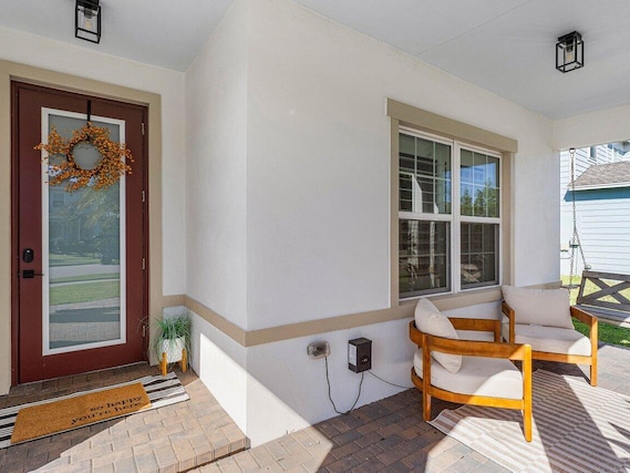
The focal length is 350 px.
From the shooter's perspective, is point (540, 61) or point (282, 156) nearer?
point (282, 156)

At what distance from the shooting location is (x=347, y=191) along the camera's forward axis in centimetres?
286

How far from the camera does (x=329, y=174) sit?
2.76m

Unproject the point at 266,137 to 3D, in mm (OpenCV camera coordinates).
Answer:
(-337, -683, 2460)

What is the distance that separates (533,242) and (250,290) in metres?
4.16

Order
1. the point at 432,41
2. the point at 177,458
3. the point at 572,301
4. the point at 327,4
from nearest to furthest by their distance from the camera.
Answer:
the point at 177,458
the point at 327,4
the point at 432,41
the point at 572,301

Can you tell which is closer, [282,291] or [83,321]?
[282,291]

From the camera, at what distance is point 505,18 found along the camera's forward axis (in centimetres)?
273

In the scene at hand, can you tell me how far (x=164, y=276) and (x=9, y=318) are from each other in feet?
4.11

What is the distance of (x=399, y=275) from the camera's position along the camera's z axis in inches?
132

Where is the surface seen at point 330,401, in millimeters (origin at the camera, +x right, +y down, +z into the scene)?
(120, 1275, 2742)

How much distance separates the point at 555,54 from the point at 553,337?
8.77ft

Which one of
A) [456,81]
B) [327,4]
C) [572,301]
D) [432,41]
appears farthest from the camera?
[572,301]

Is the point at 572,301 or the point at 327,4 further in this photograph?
the point at 572,301

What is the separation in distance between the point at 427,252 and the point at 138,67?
345 cm

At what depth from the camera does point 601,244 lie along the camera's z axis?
8.64 m

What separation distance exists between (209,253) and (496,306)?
337 centimetres

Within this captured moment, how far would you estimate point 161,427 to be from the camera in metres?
2.53

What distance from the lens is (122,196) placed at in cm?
355

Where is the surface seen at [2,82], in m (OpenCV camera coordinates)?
(-2.57, -1.27, 2.93)

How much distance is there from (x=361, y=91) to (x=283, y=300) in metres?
1.83

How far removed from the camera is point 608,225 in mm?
8527

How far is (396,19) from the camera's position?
275 centimetres
